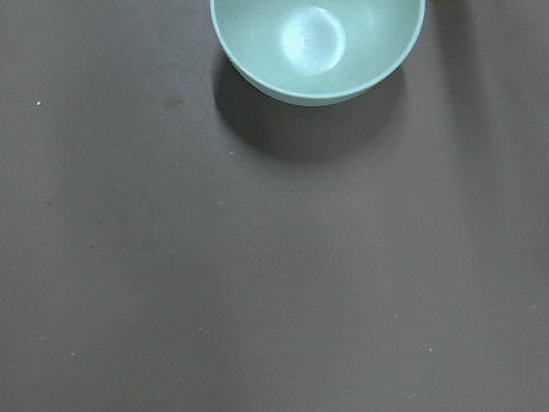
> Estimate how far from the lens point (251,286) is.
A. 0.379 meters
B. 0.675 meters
A. 0.379 meters
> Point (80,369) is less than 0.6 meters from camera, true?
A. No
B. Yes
B. Yes
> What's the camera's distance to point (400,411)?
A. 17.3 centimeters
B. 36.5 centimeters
B. 36.5 centimeters
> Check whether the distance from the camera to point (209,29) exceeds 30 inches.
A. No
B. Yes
A. No
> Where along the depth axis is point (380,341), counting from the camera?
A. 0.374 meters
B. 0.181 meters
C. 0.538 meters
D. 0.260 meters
A. 0.374 meters
